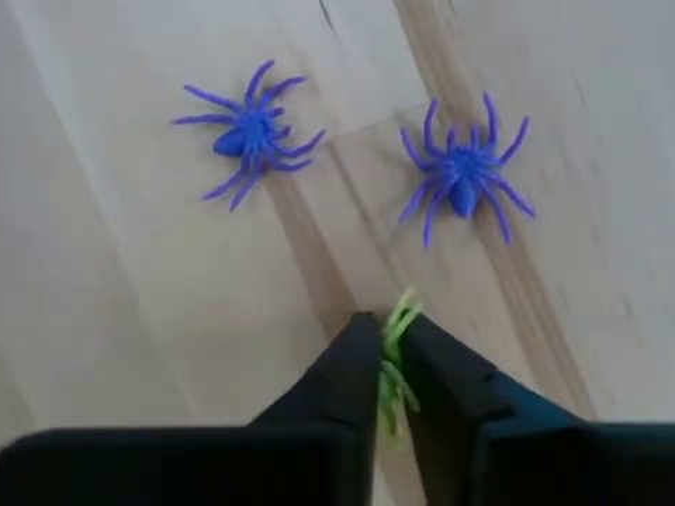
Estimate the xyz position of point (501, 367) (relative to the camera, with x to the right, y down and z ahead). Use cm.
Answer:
(4.0, 2.8, 10.9)

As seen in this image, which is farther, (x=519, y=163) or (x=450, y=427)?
(x=519, y=163)

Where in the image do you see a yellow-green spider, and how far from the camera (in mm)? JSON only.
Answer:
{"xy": [394, 350], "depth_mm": 104}

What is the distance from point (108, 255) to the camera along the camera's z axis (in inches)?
4.74

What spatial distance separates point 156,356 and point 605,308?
0.112m

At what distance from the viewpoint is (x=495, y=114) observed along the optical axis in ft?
0.327

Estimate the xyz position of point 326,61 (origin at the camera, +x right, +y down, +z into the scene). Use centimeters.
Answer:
(-0.2, -4.4, 10.5)

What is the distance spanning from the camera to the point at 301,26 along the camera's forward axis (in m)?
0.104

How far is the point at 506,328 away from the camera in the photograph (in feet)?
0.351

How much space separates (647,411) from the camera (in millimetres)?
105

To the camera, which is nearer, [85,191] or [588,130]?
[588,130]

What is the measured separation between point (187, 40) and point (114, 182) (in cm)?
4.0

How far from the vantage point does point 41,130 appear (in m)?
0.118

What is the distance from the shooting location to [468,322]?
10.8 centimetres

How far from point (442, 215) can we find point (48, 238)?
102 mm

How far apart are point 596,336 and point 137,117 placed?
0.122m

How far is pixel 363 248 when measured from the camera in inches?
4.32

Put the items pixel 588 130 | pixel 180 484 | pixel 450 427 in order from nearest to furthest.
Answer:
pixel 180 484 → pixel 450 427 → pixel 588 130
